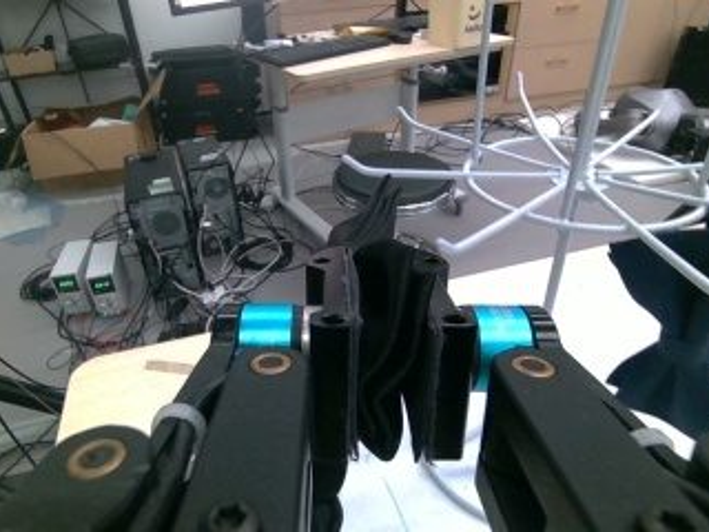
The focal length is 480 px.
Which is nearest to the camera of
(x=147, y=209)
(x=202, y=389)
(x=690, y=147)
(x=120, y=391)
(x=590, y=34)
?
(x=202, y=389)

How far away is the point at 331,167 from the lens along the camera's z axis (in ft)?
7.766

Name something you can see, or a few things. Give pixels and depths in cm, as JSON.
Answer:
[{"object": "brown cardboard box", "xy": [83, 149], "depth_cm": 210.6}, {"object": "black cloth", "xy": [388, 342], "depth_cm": 9.4}]

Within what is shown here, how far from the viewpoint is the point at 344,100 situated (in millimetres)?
1853

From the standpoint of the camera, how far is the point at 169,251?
4.761ft

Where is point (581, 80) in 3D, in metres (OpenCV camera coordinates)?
(1.361, -1.115, 2.962)

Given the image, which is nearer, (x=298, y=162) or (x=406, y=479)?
(x=406, y=479)

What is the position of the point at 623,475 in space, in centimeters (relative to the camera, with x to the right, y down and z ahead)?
(2.9, 2.2, 5.3)

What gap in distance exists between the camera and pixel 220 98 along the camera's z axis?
101.47 inches

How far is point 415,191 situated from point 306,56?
1.838 ft

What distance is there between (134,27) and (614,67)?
9.009 feet

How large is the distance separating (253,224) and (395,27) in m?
0.887

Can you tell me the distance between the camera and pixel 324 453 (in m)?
0.085

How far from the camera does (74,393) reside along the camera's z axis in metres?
0.412

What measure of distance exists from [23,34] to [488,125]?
8.548 feet

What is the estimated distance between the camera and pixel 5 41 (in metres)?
2.447

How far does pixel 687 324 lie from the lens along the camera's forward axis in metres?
0.197

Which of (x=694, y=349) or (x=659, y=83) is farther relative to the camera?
(x=659, y=83)
